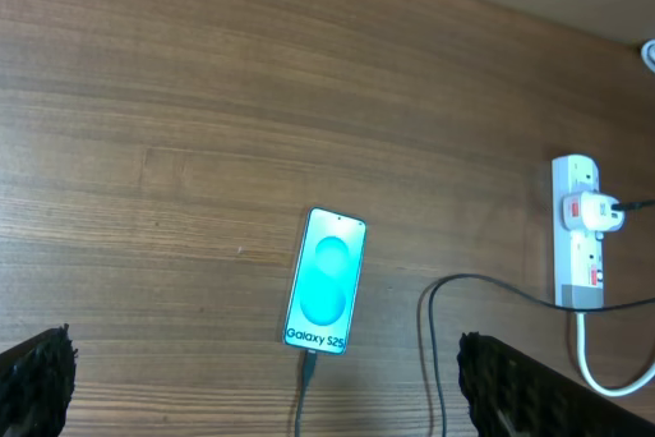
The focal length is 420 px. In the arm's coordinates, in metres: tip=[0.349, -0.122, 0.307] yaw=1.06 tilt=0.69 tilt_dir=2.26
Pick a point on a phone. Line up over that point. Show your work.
Phone: at (332, 249)
Spot straight below the gripper: (178, 299)
Error right in the picture ≈ 0.160 m
Error up in the picture ≈ 0.053 m
Picture right, in the arm's axes = (cos(yaw), sin(yaw)) = (cos(1.06), sin(1.06)) = (0.489, 0.872)
Picture up, in the arm's axes = (-sin(yaw), cos(yaw)) = (-0.872, 0.489)
Move = error right × picture right + error up × picture up = 0.160 × (0.489, 0.872) + 0.053 × (-0.872, 0.489) = (0.032, 0.165) m
Target = tip + move = (0.349, -0.122) + (0.032, 0.165) = (0.381, 0.043) m
Length of the move = √(0.032² + 0.165²) = 0.168 m
Lined up to begin with (within 0.02 m)? 0.168 ≥ 0.02, so no
